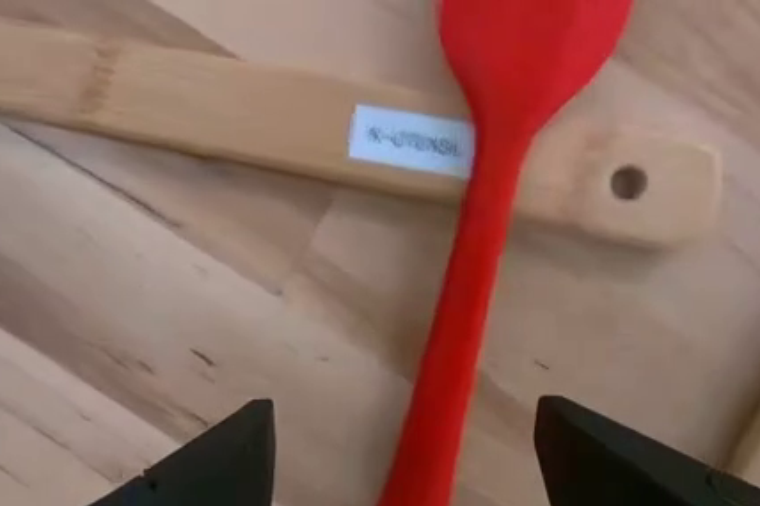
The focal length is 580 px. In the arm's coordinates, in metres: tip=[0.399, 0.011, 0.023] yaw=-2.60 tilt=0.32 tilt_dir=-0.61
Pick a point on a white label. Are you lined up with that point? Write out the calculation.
White label: at (398, 139)
Spot straight below the gripper: (419, 394)
Offset right in the picture ≈ -0.006 m
Offset up in the picture ≈ 0.061 m
Picture right, in the arm's axes = (cos(yaw), sin(yaw)) = (cos(-2.60), sin(-2.60)) = (-0.857, -0.516)
Picture up, in the arm's axes = (-sin(yaw), cos(yaw)) = (0.516, -0.857)
Move = offset right × picture right + offset up × picture up = -0.006 × (-0.857, -0.516) + 0.061 × (0.516, -0.857) = (0.037, -0.049) m
New position = tip + move = (0.399, 0.011) + (0.037, -0.049) = (0.436, -0.038) m
Distance to move = √(0.037² + (-0.049)²) = 0.061 m
Lined up (within 0.02 m)? 0.061 ≥ 0.02, so no
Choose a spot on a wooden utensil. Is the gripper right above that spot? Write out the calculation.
Wooden utensil: at (210, 105)
Spot straight below the gripper: (419, 394)
Offset right in the picture ≈ -0.051 m
Offset up in the picture ≈ 0.069 m
Picture right, in the arm's axes = (cos(yaw), sin(yaw)) = (cos(-2.60), sin(-2.60)) = (-0.857, -0.516)
Picture up, in the arm's axes = (-sin(yaw), cos(yaw)) = (0.516, -0.857)
Move = offset right × picture right + offset up × picture up = -0.051 × (-0.857, -0.516) + 0.069 × (0.516, -0.857) = (0.079, -0.033) m
New position = tip + move = (0.399, 0.011) + (0.079, -0.033) = (0.478, -0.022) m
Distance to move = √(0.079² + (-0.033)²) = 0.086 m
Lined up (within 0.02 m)? 0.086 ≥ 0.02, so no
